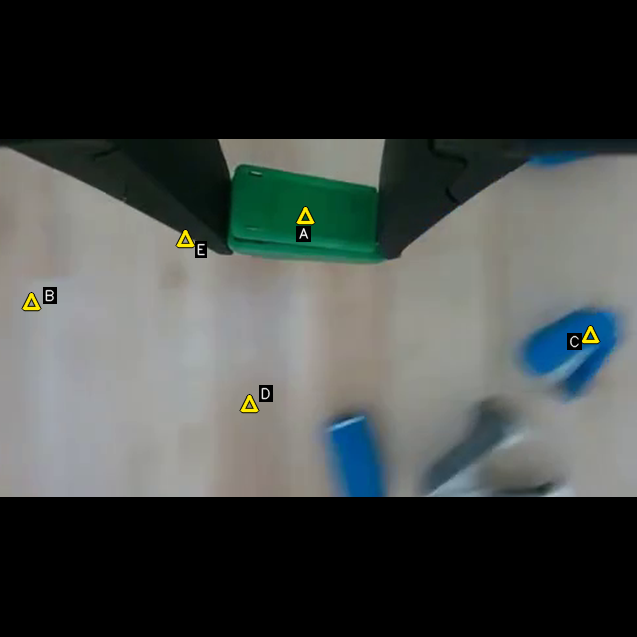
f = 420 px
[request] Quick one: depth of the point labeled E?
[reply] 20.0 centimetres.
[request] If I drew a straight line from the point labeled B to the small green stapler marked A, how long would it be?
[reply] 18.1 centimetres.
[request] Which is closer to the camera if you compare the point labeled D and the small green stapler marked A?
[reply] The small green stapler marked A.
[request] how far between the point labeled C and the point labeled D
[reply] 15.0 centimetres.
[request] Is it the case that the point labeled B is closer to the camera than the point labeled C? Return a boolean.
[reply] False
